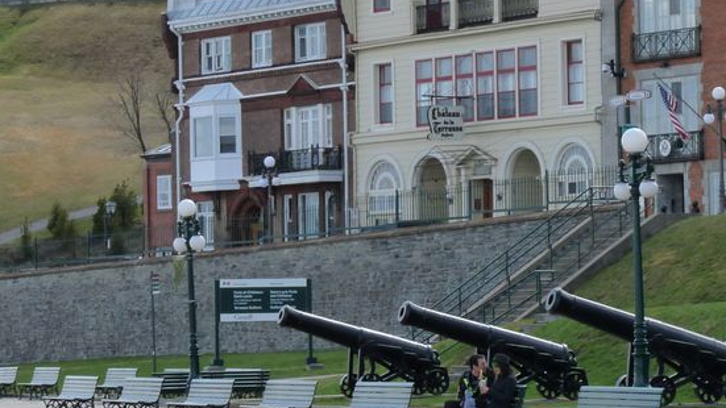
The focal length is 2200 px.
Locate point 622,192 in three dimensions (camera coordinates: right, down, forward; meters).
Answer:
(5.64, -0.24, 47.70)

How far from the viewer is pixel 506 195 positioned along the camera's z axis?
6324cm

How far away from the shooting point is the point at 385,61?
220ft

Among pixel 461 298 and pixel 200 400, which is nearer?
pixel 200 400

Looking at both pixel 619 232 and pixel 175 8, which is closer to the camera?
pixel 619 232

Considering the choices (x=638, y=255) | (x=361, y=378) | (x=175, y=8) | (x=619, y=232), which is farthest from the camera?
(x=175, y=8)

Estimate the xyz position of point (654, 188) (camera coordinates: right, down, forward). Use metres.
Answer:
(4.62, -0.24, 34.82)

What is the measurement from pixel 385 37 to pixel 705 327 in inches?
1113

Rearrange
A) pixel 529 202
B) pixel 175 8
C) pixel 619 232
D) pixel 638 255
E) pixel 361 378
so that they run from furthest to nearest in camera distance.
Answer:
1. pixel 175 8
2. pixel 529 202
3. pixel 619 232
4. pixel 361 378
5. pixel 638 255

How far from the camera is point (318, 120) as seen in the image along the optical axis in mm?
69855

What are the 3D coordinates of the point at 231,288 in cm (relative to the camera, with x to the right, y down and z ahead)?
(-337, 217, 5672)

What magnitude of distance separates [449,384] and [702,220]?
1094 centimetres

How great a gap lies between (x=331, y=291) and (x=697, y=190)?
10233 mm

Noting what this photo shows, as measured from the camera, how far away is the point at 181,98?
76.0 meters

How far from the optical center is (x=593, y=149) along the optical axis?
60.4m

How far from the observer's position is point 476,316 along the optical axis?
50.3 metres

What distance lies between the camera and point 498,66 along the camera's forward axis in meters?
63.5

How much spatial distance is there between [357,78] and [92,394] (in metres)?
26.7

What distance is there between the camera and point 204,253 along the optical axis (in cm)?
6481

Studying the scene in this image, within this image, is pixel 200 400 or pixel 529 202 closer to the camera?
pixel 200 400

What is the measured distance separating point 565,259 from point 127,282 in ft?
61.2

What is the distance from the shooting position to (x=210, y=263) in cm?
6412

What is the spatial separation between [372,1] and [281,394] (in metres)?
32.7
